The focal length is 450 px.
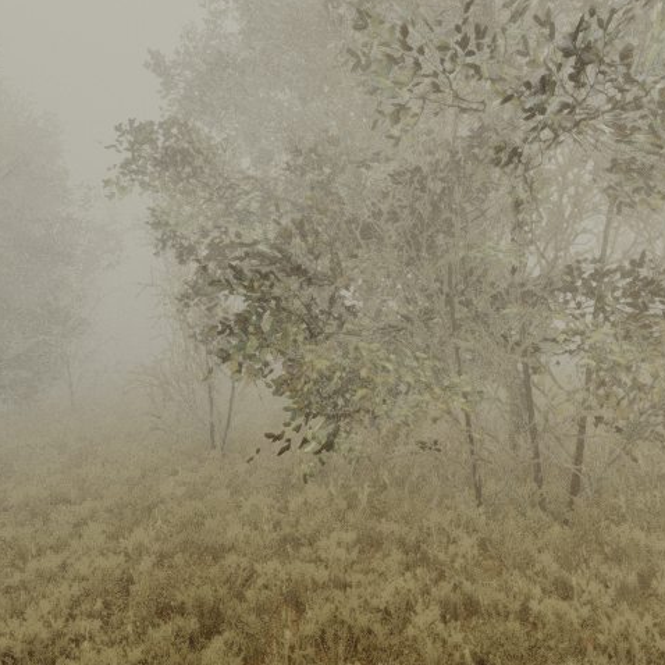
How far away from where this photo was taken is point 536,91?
135 inches

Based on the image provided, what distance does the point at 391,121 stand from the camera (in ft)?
17.8

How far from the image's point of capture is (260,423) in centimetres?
1530

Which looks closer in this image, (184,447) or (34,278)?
(184,447)

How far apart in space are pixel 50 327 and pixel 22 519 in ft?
44.5

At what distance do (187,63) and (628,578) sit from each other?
583 inches

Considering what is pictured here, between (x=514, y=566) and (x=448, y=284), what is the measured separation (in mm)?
4139

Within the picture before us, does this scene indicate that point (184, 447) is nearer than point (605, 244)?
No

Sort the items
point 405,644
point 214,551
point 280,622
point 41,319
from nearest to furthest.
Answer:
point 405,644, point 280,622, point 214,551, point 41,319

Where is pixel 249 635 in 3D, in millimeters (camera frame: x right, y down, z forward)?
(-872, 3314, 5329)

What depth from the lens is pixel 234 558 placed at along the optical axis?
670 cm

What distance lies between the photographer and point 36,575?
294 inches

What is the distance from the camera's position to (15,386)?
74.1 feet

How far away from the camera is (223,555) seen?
7.24 metres

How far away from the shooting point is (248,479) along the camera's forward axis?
31.7ft

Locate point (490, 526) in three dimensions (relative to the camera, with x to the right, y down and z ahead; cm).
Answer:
(239, 286, 671)

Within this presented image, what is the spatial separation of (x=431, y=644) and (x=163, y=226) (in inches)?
302

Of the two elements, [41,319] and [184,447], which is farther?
[41,319]

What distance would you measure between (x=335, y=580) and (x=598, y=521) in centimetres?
400

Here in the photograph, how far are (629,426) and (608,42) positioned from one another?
5.35 meters

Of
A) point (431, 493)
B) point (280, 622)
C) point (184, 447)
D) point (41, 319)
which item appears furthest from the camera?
point (41, 319)

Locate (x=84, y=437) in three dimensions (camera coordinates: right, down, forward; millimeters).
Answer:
(-7846, 3260, 15411)

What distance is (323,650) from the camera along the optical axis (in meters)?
4.87
